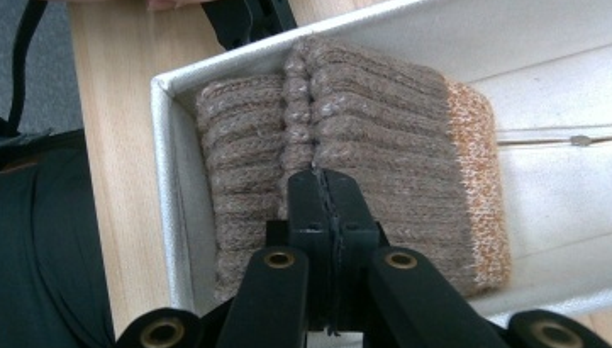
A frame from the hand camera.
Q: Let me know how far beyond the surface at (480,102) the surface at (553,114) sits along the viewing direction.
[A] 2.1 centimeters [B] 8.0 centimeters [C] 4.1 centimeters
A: C
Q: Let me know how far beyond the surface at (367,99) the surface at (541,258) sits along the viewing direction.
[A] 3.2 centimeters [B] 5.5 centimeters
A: B
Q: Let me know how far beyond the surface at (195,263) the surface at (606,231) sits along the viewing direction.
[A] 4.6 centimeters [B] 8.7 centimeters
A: B
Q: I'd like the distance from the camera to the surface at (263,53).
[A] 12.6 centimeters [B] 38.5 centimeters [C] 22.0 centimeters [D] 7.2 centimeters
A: A
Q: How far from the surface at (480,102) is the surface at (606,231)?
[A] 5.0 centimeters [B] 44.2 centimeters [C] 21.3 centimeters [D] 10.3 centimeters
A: D
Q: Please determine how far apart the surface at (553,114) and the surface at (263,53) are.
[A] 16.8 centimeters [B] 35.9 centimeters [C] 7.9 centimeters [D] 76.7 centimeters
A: A
